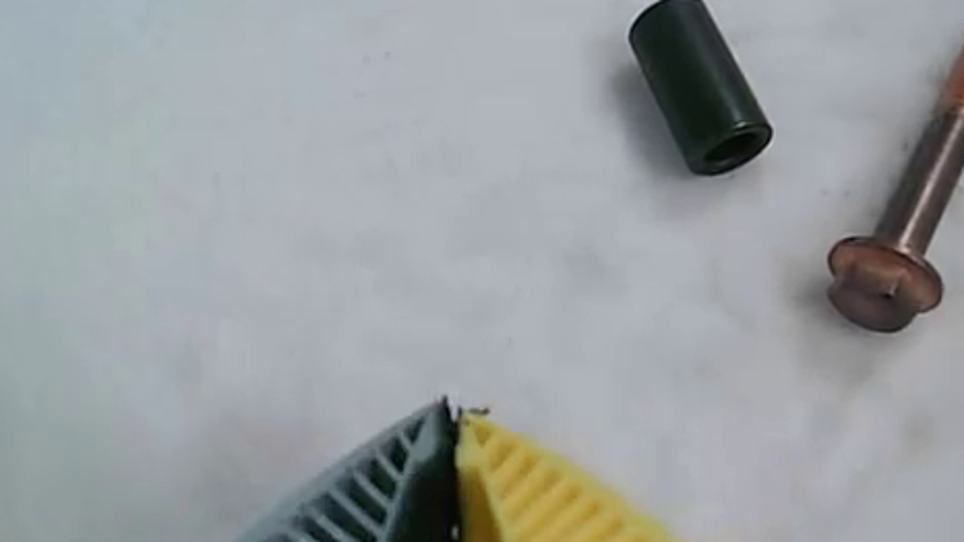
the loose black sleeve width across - 0.018 m
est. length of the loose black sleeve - 0.038 m
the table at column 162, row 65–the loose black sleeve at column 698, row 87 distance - 0.130 m
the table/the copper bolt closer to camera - The copper bolt
